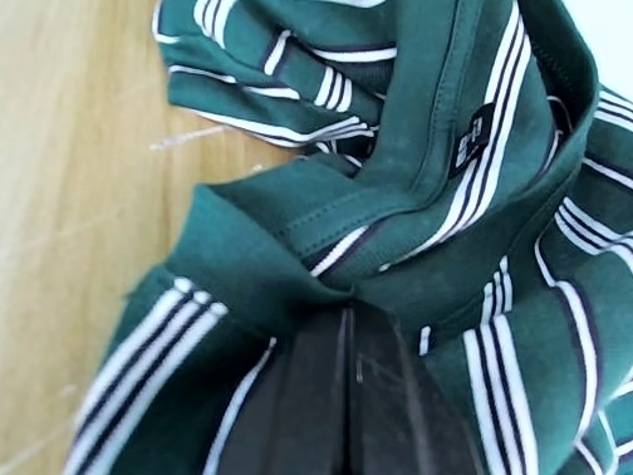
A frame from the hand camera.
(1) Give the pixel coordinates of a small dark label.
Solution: [475, 132]
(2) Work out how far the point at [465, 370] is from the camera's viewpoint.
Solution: approx. 3.2 inches
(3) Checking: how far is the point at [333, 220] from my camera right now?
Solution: approx. 3.9 inches
